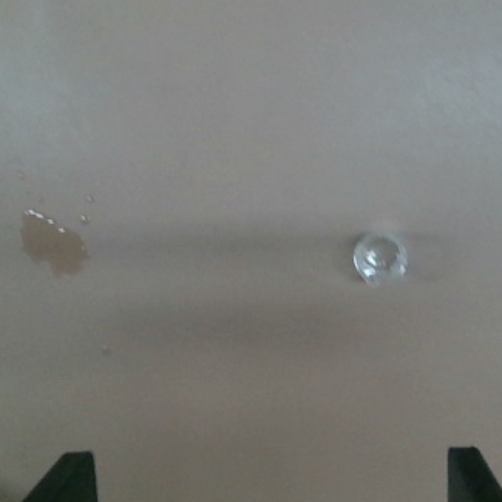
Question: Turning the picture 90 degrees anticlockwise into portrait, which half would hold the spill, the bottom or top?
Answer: bottom

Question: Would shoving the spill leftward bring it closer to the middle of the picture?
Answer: no

